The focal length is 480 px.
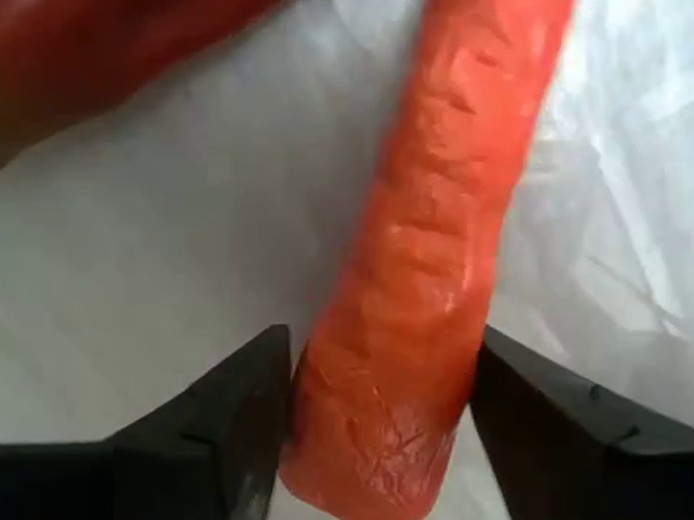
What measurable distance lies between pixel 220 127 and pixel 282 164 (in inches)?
0.63

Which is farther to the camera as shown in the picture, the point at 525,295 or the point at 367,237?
the point at 525,295

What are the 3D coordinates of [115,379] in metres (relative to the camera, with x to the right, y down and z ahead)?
(-0.068, 0.035, 0.136)

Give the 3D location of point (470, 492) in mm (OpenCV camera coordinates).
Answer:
(38, 73, 149)

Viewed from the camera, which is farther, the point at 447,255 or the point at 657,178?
the point at 657,178

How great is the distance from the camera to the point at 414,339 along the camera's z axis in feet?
0.290

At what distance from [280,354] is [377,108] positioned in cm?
5.7

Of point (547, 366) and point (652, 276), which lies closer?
point (547, 366)

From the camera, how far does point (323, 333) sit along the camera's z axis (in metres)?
0.094

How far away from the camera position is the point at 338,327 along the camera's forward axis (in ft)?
0.302

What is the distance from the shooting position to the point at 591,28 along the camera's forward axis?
0.332 feet

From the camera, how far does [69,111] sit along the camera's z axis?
0.085m

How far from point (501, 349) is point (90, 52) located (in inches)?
3.48

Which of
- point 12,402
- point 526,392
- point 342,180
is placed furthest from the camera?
point 12,402

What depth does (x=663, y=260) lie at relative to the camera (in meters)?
0.121

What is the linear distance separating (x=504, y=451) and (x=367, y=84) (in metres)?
0.078

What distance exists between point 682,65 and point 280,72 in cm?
8.6

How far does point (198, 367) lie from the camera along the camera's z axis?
0.133 m

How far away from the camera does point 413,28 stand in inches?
3.94

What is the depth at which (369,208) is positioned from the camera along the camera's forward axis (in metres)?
0.094

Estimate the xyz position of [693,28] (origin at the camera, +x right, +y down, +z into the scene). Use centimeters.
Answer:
(7.1, -4.8, 10.1)

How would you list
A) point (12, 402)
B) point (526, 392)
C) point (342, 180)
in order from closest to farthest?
1. point (526, 392)
2. point (342, 180)
3. point (12, 402)

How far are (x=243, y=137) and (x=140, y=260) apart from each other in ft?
0.137
